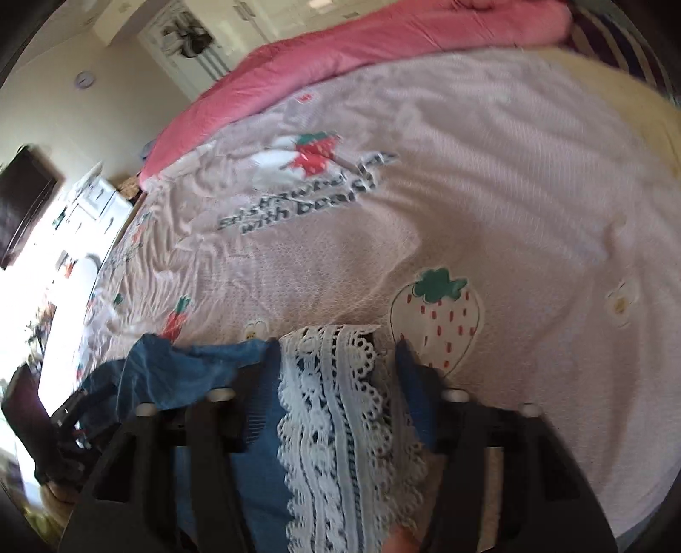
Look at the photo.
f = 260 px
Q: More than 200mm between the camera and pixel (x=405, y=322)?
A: No
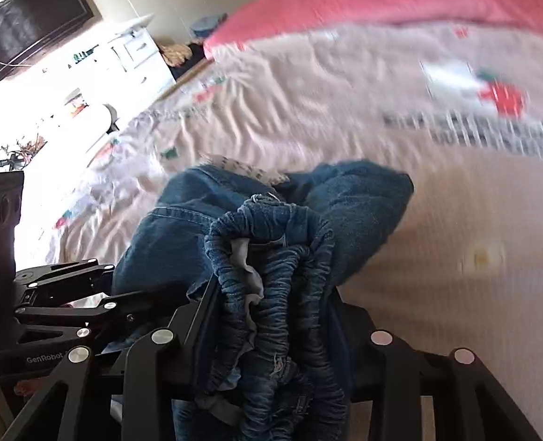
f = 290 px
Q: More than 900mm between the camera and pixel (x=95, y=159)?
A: No
